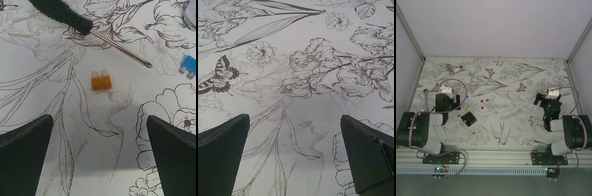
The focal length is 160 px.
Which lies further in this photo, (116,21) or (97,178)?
(116,21)

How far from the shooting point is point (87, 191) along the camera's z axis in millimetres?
149

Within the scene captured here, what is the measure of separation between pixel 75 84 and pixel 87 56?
0.03 metres

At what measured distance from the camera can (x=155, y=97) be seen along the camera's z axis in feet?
0.53

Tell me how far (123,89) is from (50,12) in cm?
10.7

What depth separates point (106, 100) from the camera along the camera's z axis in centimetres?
16.2

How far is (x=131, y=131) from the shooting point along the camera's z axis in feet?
0.51

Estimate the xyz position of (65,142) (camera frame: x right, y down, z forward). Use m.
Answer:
(-0.031, 0.042, 0.157)

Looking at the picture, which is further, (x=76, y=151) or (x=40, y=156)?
(x=76, y=151)

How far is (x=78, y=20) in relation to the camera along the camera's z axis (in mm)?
162

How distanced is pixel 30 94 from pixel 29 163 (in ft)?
0.25

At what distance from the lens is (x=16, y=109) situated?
16.3 centimetres

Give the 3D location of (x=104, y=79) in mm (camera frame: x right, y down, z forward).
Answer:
(7, -18, 162)

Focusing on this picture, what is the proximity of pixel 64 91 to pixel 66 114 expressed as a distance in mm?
23

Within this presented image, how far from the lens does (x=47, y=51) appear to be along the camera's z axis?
17.1cm

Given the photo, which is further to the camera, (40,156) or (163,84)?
(163,84)

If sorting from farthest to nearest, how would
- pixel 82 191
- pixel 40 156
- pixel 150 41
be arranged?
1. pixel 150 41
2. pixel 82 191
3. pixel 40 156

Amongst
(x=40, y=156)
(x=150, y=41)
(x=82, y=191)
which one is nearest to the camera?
(x=40, y=156)

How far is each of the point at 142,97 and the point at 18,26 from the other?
0.15 metres

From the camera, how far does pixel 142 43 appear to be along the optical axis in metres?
0.17

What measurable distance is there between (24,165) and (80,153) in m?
0.06

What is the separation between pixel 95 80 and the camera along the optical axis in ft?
0.53

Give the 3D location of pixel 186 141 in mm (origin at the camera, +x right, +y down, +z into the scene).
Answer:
(45, 23, 83)
